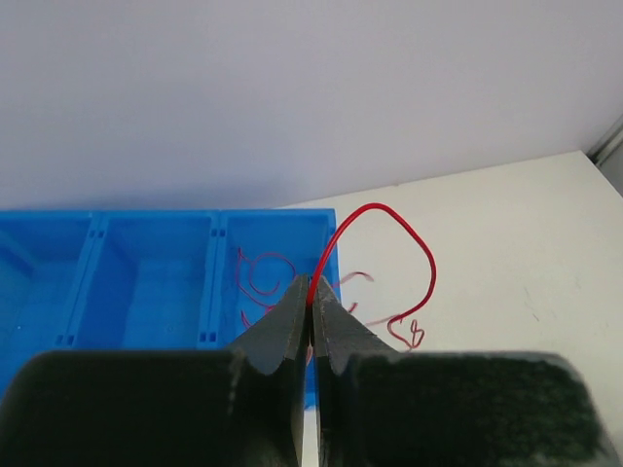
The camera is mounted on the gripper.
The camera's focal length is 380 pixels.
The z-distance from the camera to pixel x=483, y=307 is 22.2in.
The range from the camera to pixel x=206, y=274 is 17.9in.
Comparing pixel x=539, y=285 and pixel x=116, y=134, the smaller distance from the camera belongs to pixel x=116, y=134.
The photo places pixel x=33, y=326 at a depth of 20.4in.
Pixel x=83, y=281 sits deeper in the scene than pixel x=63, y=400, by 16.2in.
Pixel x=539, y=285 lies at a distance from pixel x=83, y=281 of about 25.1in.
